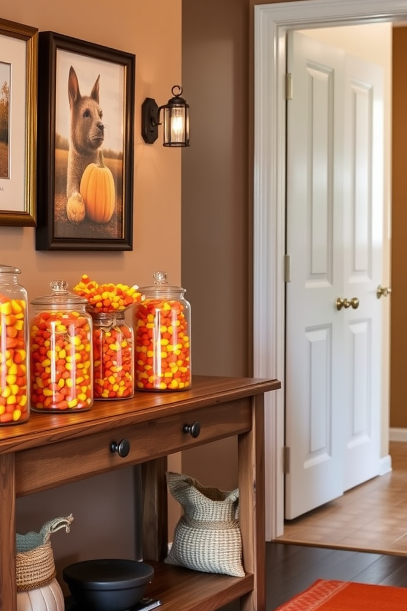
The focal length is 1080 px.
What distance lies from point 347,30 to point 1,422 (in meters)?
3.55

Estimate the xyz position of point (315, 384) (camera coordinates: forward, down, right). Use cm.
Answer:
(495, 36, 51)

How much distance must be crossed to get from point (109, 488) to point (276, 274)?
4.80 feet

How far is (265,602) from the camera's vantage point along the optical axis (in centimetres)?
358

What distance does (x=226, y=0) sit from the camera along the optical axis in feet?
14.3

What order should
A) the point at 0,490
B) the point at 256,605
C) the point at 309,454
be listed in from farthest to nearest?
the point at 309,454 → the point at 256,605 → the point at 0,490

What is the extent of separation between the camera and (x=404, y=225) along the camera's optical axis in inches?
282

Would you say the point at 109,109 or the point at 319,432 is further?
the point at 319,432

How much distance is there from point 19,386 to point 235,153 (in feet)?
7.36

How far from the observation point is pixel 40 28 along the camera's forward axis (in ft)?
10.00

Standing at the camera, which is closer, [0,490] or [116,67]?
[0,490]

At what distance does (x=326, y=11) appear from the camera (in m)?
4.45

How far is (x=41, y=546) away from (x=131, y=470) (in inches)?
40.1

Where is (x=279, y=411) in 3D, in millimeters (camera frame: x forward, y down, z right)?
(4622, 454, 325)

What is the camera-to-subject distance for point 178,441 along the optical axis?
2978 millimetres

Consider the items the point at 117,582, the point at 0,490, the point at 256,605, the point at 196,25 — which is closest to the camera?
the point at 0,490

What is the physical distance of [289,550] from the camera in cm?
435

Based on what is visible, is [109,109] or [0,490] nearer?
[0,490]

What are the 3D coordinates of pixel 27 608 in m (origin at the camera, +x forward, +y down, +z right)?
(2.47, 0.70, -0.41)

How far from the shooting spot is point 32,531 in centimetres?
289

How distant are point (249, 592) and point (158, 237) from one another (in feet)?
3.97

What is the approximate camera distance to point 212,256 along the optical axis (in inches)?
169

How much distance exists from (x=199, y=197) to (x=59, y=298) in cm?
155
